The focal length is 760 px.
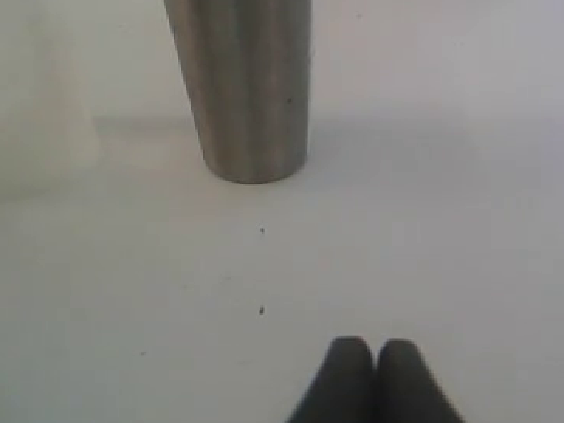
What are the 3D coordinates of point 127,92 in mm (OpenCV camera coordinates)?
(-104, -81, 537)

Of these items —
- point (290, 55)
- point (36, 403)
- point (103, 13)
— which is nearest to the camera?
point (36, 403)

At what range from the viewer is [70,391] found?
1.058ft

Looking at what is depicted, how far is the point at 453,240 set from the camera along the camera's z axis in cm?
38.2

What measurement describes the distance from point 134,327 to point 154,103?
21.4 centimetres

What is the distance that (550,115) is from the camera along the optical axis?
0.48 metres

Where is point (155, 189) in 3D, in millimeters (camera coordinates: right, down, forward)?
(-70, -12, 436)

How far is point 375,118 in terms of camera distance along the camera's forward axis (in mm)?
488

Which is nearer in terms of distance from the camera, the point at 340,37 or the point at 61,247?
the point at 61,247

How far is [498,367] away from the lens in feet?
1.02

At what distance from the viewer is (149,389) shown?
0.32 meters

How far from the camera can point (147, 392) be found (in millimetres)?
317

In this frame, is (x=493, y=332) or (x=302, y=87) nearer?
(x=493, y=332)

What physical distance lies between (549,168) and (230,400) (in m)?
0.23

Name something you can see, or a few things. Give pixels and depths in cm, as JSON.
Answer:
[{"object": "steel tumbler", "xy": [242, 47], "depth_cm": 37.1}]

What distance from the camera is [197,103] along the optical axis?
412 mm

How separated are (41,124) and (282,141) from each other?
0.413 feet

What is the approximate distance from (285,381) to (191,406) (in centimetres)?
3.8
